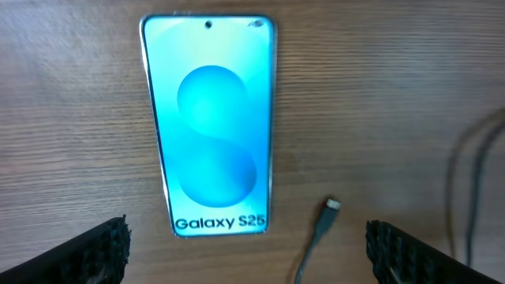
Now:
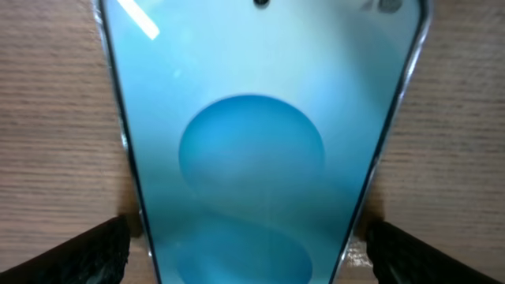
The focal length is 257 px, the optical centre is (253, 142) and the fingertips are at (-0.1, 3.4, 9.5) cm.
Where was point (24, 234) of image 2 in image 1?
[82, 170]
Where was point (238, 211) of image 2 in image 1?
[212, 134]
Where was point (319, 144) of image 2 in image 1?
[242, 86]
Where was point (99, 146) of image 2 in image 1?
[133, 103]
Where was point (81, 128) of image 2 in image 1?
[123, 94]
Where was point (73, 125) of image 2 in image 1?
[119, 92]
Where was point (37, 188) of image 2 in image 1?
[95, 134]
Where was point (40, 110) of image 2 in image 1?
[103, 85]
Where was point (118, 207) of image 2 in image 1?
[142, 143]
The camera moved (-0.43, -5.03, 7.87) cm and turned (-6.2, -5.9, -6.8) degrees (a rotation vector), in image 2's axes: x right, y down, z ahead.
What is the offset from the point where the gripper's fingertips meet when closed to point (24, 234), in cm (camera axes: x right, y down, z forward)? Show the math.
Match in image 1: (82, 170)
Lens distortion: small
With the camera's turn undone = (82, 170) rotated by (6.2, 5.9, 6.8) degrees = (118, 124)
Shift in y = 124 − 234 = -110 px
Pixels from centre = 124 − 142 = -18 px
Depth = (focal length × move down − pixels from centre × move ahead) ÷ shift = (257 × (-5.03) − (-18) × 7.87) ÷ (-110) = (-1292.71 − (-141.66)) ÷ (-110) = -1151.05 ÷ (-110) = 10.5 cm
Right of the camera = (x − centre x) × depth ÷ focal length = (24 − 253) × 10.5 ÷ 257 = -9.4 cm
Down from the camera = (y − centre y) × depth ÷ focal length = (234 − 142) × 10.5 ÷ 257 = 3.8 cm
Offset = (right, down, depth) − fingertips = (-9.4, 3.8, 10.5) − (-0.1, 3.4, 9.5) = (-9.3, 0.4, 1.0) cm
Would closing now pinch that exact spot? no
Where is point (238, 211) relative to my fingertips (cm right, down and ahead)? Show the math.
Match in image 1: (212, 134)
Lens distortion: small
With the camera's turn undone = (212, 134) rotated by (6.2, 5.9, 6.8) degrees = (241, 103)
Shift in y = 103 − 211 = -108 px
Pixels from centre = 103 − 142 = -39 px
Depth = (focal length × move down − pixels from centre × move ahead) ÷ shift = (257 × (-5.03) − (-39) × 7.87) ÷ (-108) = (-1292.71 − (-306.93)) ÷ (-108) = -985.78 ÷ (-108) = 9.1 cm
Right of the camera = (x − centre x) × depth ÷ focal length = (238 − 253) × 9.1 ÷ 257 = -0.5 cm
Down from the camera = (y − centre y) × depth ÷ focal length = (211 − 142) × 9.1 ÷ 257 = 2.4 cm
Offset = (right, down, depth) − fingertips = (-0.5, 2.4, 9.1) − (-0.1, 3.4, 9.5) = (-0.4, -1.0, -0.4) cm
Would closing now pinch that exact spot? maybe
